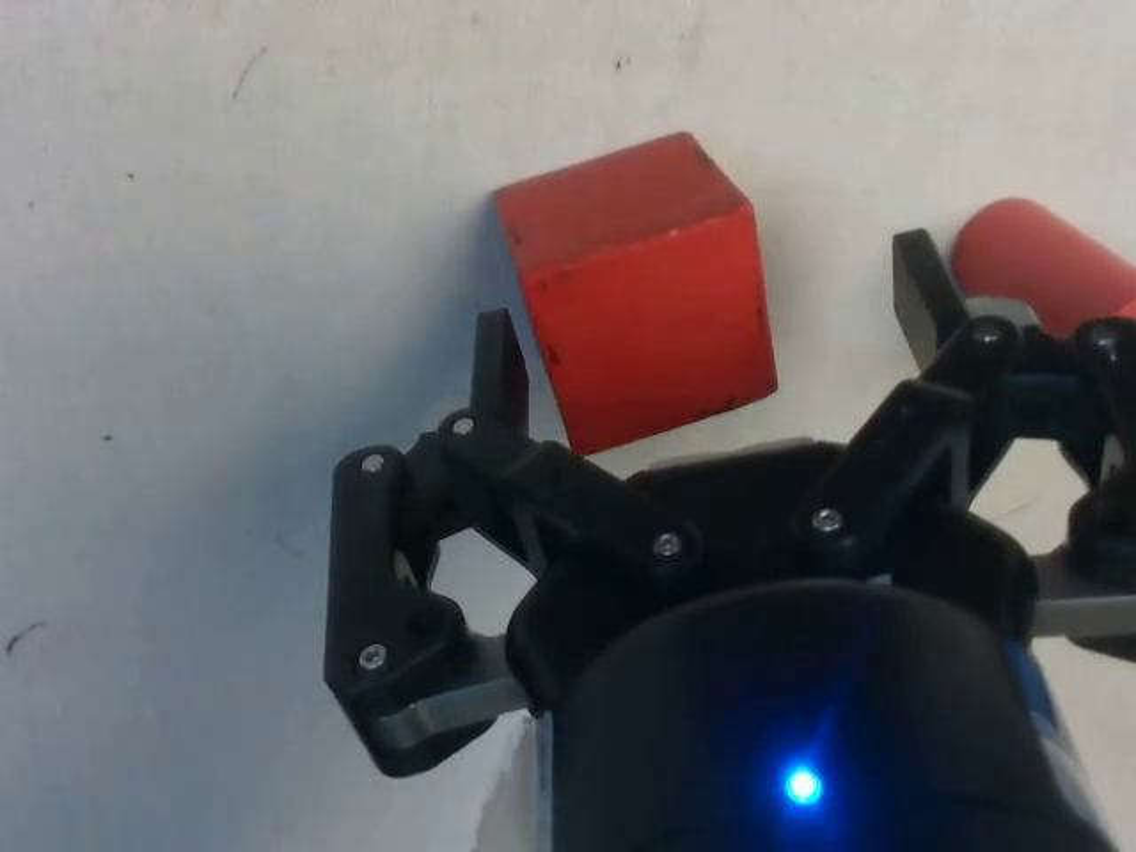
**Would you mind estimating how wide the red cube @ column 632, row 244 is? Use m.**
The red cube @ column 632, row 244: about 0.048 m.

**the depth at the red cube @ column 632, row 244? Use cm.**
It's roughly 21.9 cm from the lens.

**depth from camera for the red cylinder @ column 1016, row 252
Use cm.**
Around 26.8 cm.

